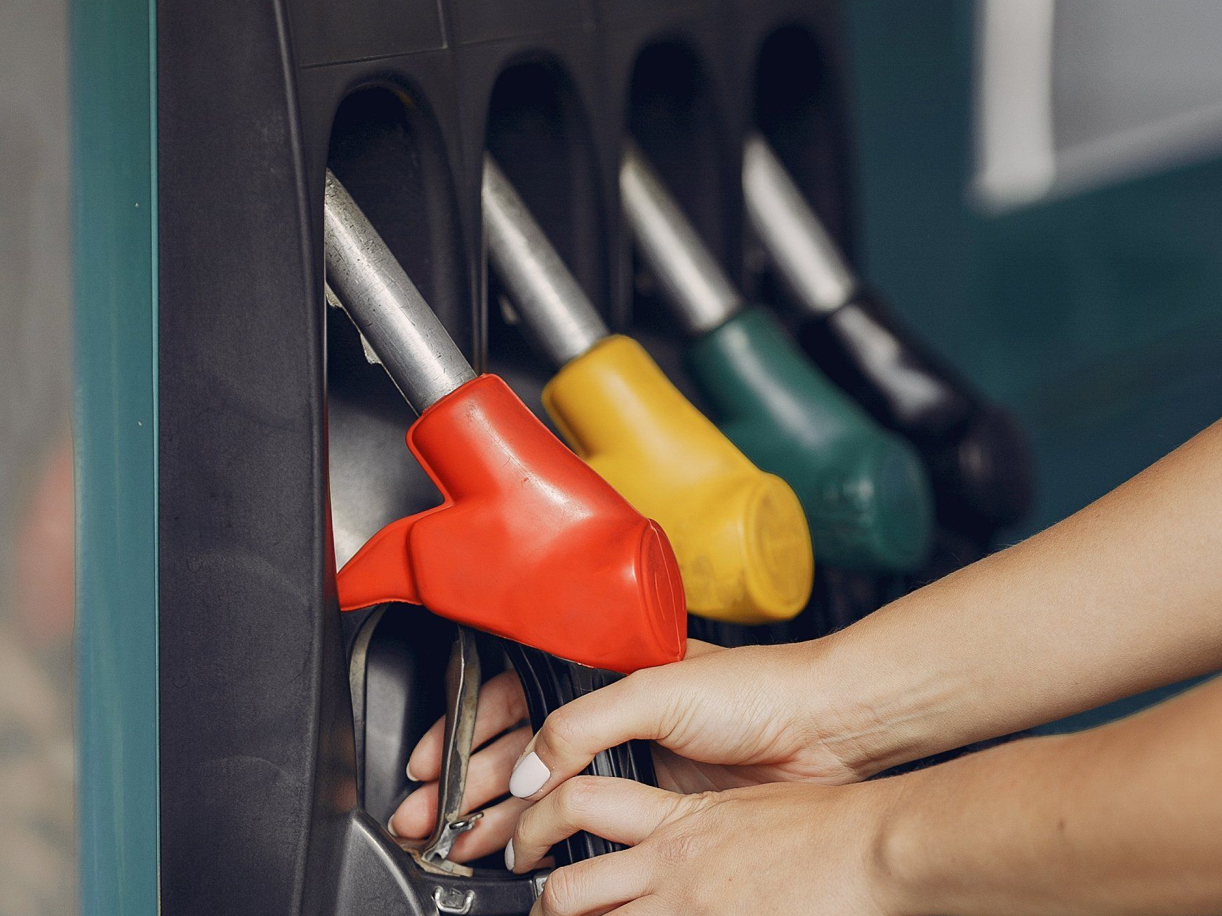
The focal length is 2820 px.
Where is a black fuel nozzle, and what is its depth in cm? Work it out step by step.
Position in the image: (890, 361)
Edges: (744, 151), (1015, 523)
Size in the image = √((1015 - 744)² + (523 - 151)²) = 460 px
True size ≈ 22.3 cm
Depth = focal length × true size / size in the image = 2820 × 22.3 / 460 = 136.7 cm
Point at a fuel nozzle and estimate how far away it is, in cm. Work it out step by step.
Position in the image: (493, 490)
Edges: (328, 171), (623, 669)
Size in the image = √((623 - 328)² + (669 - 171)²) = 579 px
True size ≈ 22.4 cm
Depth = focal length × true size / size in the image = 2820 × 22.4 / 579 = 109.1 cm
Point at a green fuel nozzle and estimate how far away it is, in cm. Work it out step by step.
Position in the image: (780, 398)
Edges: (623, 155), (914, 568)
Size in the image = √((914 - 623)² + (568 - 155)²) = 505 px
True size ≈ 22.9 cm
Depth = focal length × true size / size in the image = 2820 × 22.9 / 505 = 127.9 cm
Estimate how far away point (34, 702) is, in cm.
108.6
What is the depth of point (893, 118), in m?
1.638
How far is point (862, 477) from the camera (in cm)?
125.7
